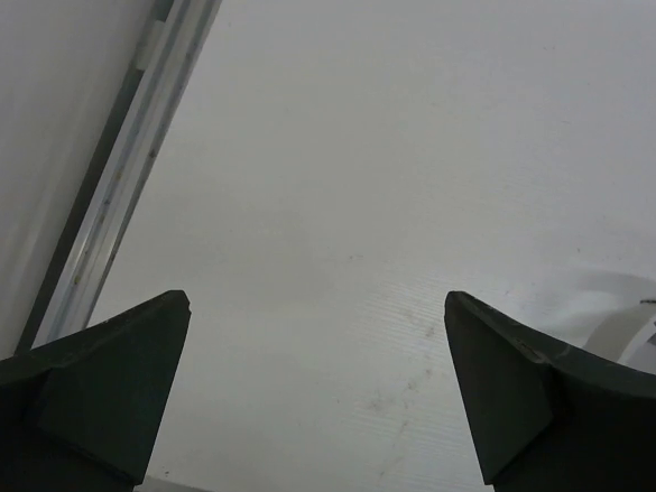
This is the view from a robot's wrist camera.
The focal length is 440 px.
(1) Range to the surface at 19,393 (meters)? Answer in JSON.
Solution: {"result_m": 0.070}
(2) How much distance separates the camera from the surface at 332,234 (meters)? Answer in JSON.
Solution: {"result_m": 0.396}
(3) Depth-wise, the surface at 538,302 or the surface at 125,1: which comes first? Answer in JSON.
Solution: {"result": "surface at 538,302"}
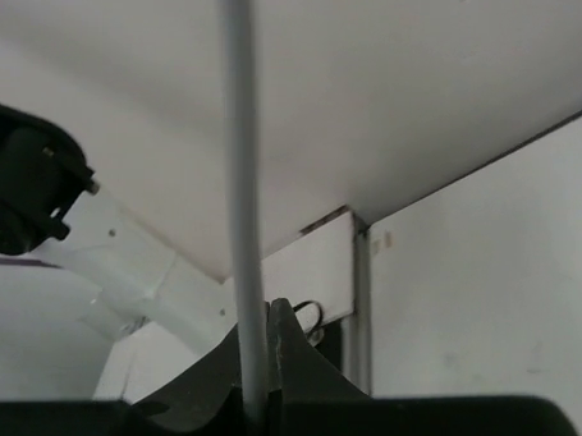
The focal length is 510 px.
(4) Range to the surface at 485,141 (meters)? Answer in JSON.
Solution: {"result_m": 0.684}
(5) How much distance separates the camera from the surface at 505,198 (meters)? Answer in JSON.
Solution: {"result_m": 0.558}
(6) Depth-wise, the surface at 450,111 or the surface at 530,320: which comes first? Answer in JSON.
Solution: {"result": "surface at 530,320"}
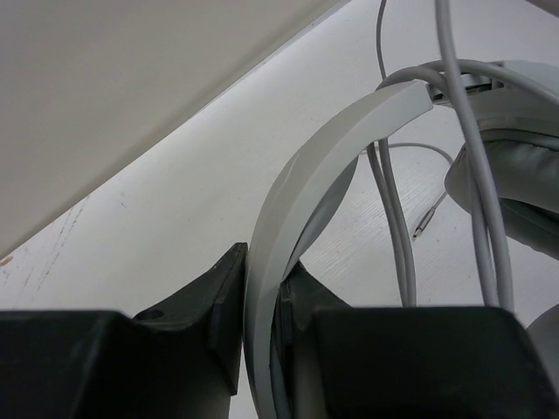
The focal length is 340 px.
(7) Range to the surface at 449,99 (meters)? Answer in JSON.
Solution: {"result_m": 0.104}
(8) How much distance separates the camera from the surface at 168,156 (meters)? Answer in JSON.
Solution: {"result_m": 0.632}
(9) Depth-wise, the surface at 14,34 or the surface at 192,161: which comes first? Answer in JSON.
Solution: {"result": "surface at 14,34"}
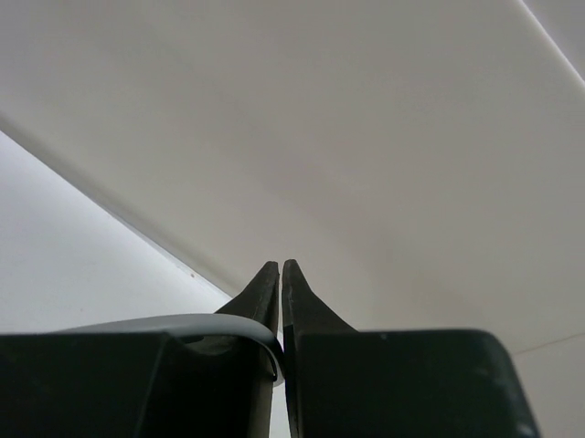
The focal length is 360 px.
(10) Range to the surface at 242,208 (meters)? Answer in JSON.
Solution: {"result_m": 0.513}
(11) How much distance separates the camera from the surface at 37,158 (meters)? Answer in JSON.
Solution: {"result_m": 0.528}
(12) Depth-wise, the surface at 440,318 or the surface at 568,185: which comes first? Answer in JSON.
Solution: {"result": "surface at 568,185"}
